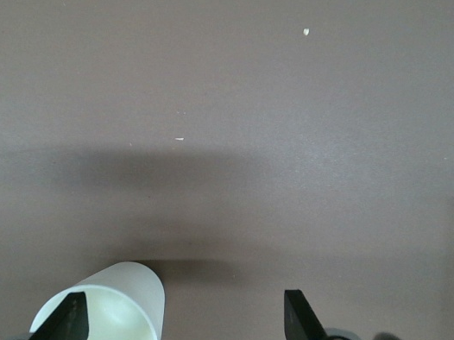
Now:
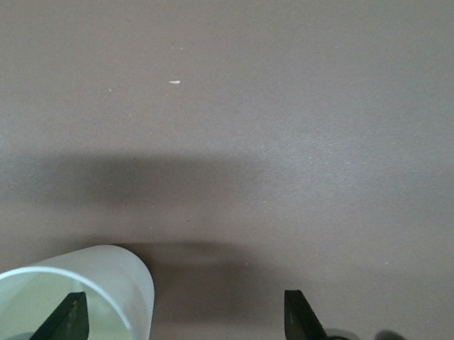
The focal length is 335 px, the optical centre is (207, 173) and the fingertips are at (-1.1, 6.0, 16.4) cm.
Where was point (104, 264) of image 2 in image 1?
[123, 273]
